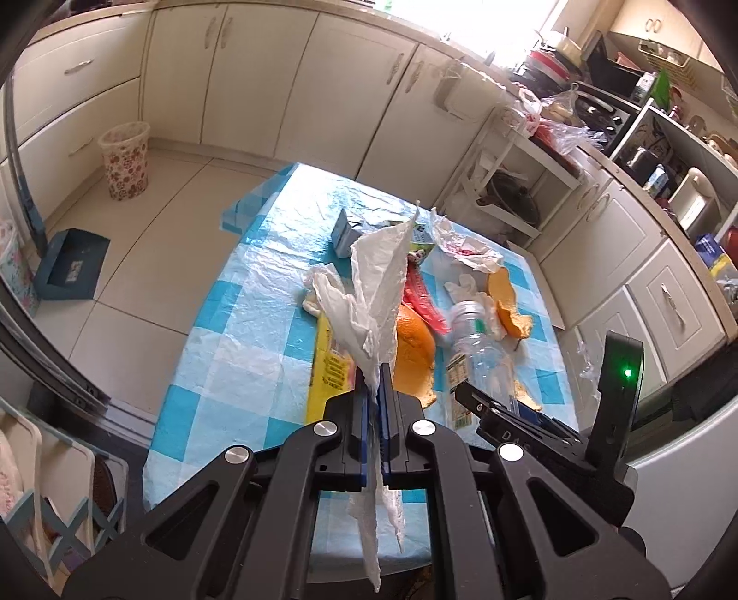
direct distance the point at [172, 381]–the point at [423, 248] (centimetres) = 31
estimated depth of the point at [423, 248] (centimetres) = 35
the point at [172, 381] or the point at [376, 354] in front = point at [376, 354]
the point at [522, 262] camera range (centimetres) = 53
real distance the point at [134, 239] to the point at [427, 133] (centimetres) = 112
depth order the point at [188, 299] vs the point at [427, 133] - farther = point at [427, 133]
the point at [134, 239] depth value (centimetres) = 68
